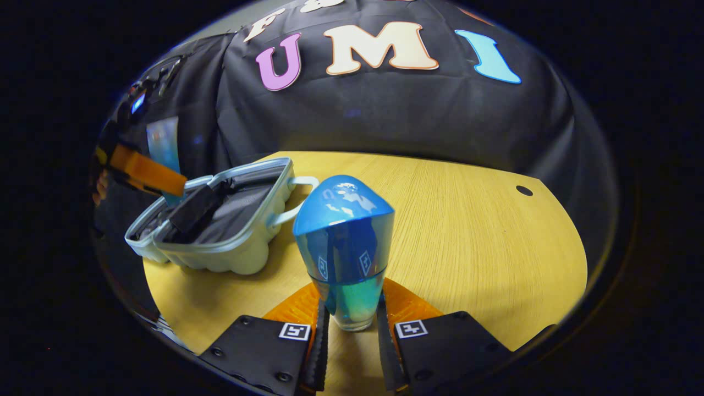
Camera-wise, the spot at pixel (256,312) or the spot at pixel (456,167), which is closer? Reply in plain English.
Between the spot at pixel (256,312) and the spot at pixel (456,167), the one more in the foreground is the spot at pixel (256,312).
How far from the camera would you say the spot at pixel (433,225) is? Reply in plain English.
Measured from the camera, the spot at pixel (433,225) is 27.1 centimeters away.
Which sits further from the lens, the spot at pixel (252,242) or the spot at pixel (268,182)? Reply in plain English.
Checking the spot at pixel (268,182) against the spot at pixel (252,242), the farther from the camera turns out to be the spot at pixel (268,182).
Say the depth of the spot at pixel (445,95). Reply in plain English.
Along the camera's viewing axis, the spot at pixel (445,95) is 38.1 centimeters out.
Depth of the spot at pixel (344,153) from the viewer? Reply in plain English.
Along the camera's viewing axis, the spot at pixel (344,153) is 62.6 centimeters out.
